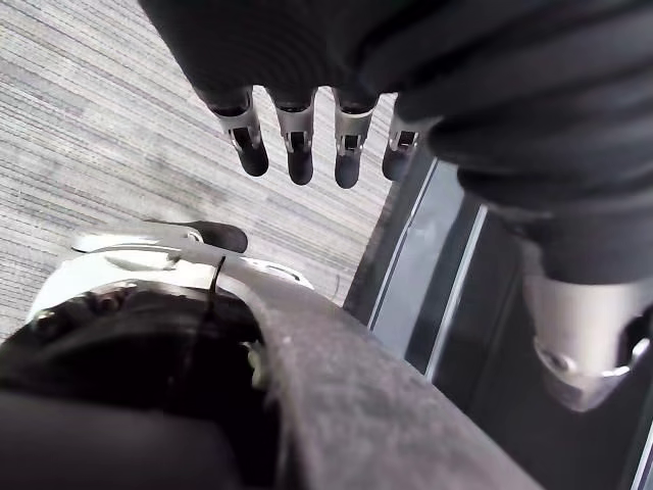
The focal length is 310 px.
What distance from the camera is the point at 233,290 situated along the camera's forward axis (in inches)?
5.21

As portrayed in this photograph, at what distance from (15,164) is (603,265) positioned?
0.681m

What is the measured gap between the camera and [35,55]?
1.495ft

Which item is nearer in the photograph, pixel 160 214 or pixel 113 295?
pixel 113 295

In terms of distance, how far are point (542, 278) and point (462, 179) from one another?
30mm

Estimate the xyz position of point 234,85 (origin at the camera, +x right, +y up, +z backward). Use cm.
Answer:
(-2.9, 4.8, -8.8)

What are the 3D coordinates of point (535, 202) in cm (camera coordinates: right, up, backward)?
(3.9, 1.0, -6.1)

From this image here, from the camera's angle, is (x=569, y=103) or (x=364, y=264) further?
(x=364, y=264)

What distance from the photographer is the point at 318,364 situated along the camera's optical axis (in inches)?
2.78

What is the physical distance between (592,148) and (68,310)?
0.536ft

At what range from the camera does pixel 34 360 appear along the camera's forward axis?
93mm

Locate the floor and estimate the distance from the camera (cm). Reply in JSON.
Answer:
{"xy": [103, 123], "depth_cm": 50.0}

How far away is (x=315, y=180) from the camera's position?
2.190 ft

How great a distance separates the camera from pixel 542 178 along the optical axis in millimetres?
57

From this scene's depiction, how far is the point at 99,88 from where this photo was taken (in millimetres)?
494

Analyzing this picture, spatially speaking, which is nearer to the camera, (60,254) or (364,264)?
(60,254)

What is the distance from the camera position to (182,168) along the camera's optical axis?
555mm

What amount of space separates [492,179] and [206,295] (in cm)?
12.2
